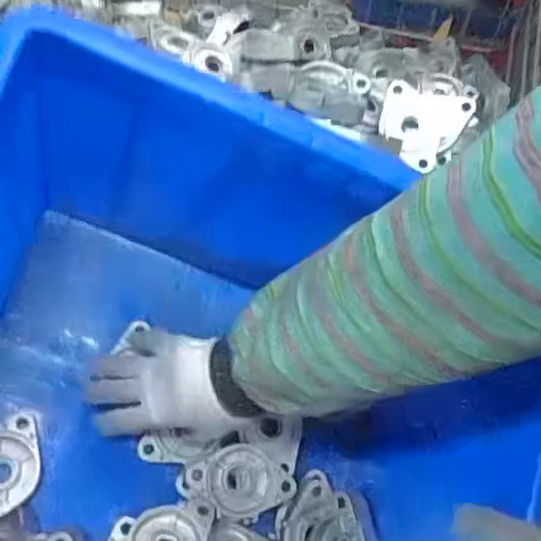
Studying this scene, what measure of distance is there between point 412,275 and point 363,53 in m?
0.722

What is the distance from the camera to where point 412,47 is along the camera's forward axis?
3.434 feet

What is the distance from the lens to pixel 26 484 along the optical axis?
52.6 centimetres

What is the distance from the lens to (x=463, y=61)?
3.391ft

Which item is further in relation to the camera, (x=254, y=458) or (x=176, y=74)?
(x=254, y=458)

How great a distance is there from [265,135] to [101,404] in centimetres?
27.6

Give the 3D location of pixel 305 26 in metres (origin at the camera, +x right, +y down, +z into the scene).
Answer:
(0.042, -0.293, 0.797)

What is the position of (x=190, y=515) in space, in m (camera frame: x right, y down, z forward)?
(-0.069, 0.211, 0.550)

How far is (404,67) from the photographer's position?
0.876 meters

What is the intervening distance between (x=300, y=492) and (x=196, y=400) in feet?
0.479

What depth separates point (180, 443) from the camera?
57.9 centimetres

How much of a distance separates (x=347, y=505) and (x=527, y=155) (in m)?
0.378

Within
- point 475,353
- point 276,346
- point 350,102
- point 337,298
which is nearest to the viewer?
point 475,353

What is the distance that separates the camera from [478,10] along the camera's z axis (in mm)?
1023

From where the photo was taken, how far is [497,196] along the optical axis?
0.275m

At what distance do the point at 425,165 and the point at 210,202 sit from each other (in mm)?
296

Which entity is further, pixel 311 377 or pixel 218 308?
pixel 218 308

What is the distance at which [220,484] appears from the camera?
1.880 ft

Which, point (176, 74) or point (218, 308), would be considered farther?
point (218, 308)

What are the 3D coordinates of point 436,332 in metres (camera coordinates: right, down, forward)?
(0.081, 0.030, 0.319)

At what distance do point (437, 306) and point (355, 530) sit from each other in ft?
1.012

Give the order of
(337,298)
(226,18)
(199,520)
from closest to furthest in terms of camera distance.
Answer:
(337,298) < (199,520) < (226,18)

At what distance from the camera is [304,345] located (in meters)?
0.382
